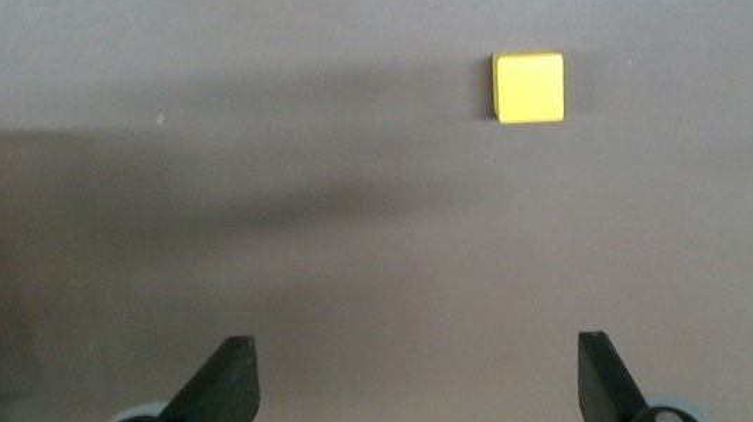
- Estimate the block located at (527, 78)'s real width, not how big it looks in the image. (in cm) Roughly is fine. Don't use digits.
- five centimetres
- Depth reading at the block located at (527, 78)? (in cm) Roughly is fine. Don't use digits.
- forty-one centimetres
